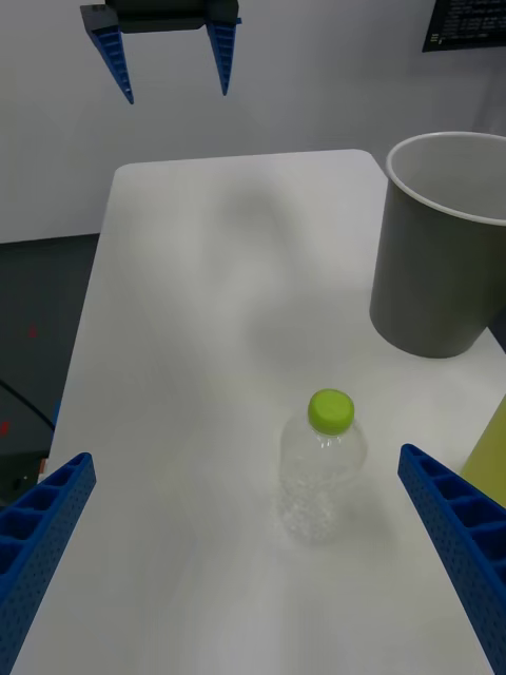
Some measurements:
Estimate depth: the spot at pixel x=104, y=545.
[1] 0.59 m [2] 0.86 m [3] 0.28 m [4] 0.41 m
[4]
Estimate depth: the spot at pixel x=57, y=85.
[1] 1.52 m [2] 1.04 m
[1]
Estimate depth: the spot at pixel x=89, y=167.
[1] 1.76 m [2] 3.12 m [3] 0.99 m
[1]
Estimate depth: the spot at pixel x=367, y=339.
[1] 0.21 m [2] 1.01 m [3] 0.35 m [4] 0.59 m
[4]
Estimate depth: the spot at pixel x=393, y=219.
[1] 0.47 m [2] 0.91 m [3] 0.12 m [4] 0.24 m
[1]
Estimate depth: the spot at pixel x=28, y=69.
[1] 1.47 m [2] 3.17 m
[1]
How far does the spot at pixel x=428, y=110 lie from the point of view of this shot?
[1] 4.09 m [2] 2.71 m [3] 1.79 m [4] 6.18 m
[3]
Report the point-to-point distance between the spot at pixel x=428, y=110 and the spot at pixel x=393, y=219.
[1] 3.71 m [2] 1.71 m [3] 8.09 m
[2]
